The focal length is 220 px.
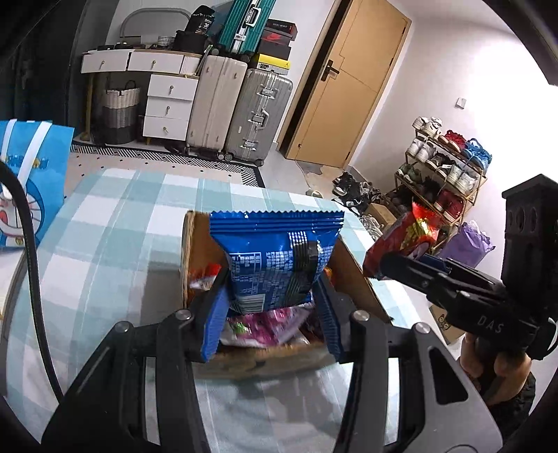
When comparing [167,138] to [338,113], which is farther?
[338,113]

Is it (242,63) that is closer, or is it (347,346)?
(347,346)

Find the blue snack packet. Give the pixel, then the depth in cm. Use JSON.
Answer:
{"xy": [276, 258], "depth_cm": 9.5}

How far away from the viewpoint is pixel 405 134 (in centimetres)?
218.6

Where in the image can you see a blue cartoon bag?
[31, 181]

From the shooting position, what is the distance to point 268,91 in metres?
1.74

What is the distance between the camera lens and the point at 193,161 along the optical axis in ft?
5.98

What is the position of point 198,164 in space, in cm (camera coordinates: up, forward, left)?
(48.5, 179.9, 66.1)

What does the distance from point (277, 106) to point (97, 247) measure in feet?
6.43

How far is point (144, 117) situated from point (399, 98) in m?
3.11

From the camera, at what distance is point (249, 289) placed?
104mm

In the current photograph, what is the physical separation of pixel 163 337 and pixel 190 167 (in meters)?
1.87

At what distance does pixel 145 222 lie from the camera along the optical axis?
394 mm

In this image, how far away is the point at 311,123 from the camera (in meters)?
2.44

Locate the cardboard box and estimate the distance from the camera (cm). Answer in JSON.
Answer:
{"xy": [352, 275], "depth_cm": 30.2}

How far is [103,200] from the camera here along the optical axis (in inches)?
15.16

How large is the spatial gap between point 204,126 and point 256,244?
2.06 m

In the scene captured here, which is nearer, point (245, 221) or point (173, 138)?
point (245, 221)

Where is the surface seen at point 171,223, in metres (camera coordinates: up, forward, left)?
(-0.009, 0.421, 0.217)

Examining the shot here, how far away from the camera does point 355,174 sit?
116.28 inches
